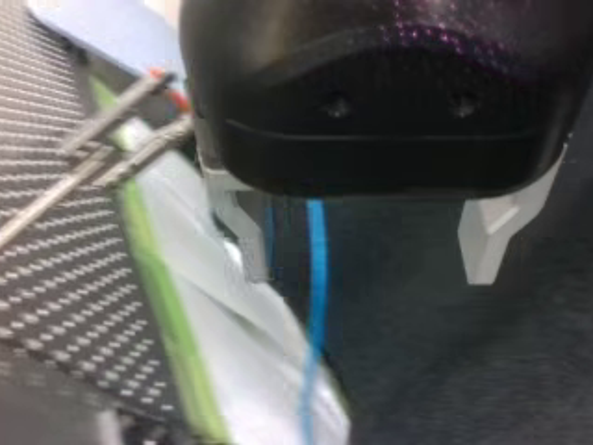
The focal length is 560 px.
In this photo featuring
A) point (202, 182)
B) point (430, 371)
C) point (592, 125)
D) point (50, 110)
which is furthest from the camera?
point (202, 182)

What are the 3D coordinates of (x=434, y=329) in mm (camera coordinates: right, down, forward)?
(197, 152, 790)

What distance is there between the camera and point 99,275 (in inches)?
17.63

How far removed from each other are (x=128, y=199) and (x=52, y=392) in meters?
0.330

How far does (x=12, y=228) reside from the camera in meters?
0.271

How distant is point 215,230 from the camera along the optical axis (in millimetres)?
967

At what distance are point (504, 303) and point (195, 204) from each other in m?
0.498

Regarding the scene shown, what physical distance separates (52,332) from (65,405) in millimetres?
52

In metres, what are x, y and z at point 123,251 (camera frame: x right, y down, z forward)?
(-0.155, 0.026, 0.515)

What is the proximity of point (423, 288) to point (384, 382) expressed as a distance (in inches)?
6.31

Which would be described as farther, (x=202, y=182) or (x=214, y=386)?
(x=202, y=182)

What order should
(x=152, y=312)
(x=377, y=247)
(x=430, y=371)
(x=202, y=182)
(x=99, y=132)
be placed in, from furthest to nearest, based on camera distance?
(x=202, y=182) > (x=377, y=247) > (x=430, y=371) > (x=152, y=312) > (x=99, y=132)

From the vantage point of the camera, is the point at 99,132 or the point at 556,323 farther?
the point at 556,323

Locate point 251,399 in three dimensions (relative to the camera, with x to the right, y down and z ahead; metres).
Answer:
(-0.043, 0.170, 0.539)

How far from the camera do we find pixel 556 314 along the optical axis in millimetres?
660

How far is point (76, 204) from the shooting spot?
498 mm

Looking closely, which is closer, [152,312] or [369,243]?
[152,312]

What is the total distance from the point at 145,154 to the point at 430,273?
2.177 ft

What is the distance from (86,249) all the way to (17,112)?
161mm

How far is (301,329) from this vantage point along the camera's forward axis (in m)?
0.926

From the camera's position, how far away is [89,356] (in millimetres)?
363

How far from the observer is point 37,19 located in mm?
768

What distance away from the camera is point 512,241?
758 mm
